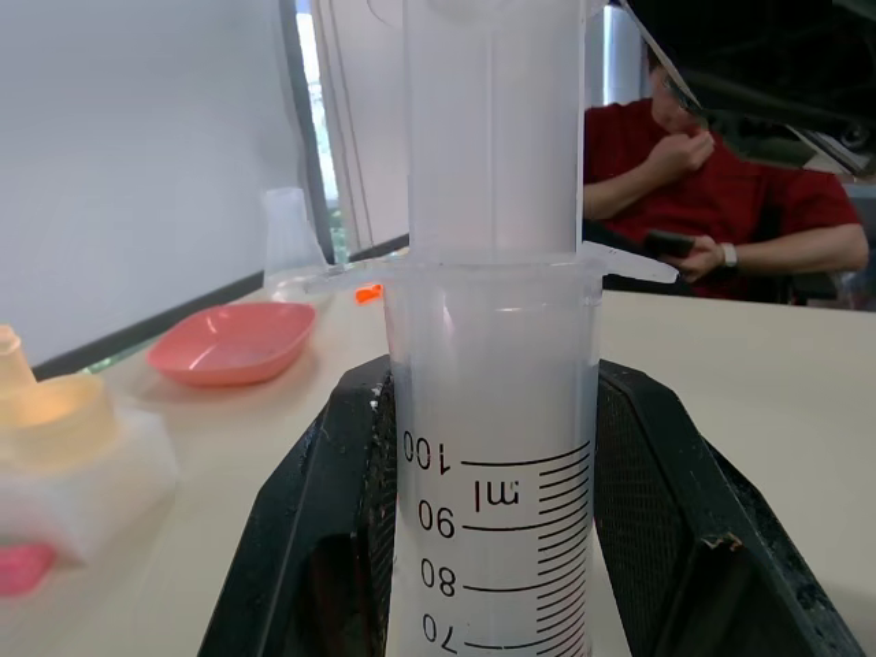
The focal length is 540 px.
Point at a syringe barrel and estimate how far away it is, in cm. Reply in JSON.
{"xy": [494, 65], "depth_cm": 7.6}
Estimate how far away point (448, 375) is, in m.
0.080
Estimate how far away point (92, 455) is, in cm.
33.3
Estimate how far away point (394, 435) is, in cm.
8.9
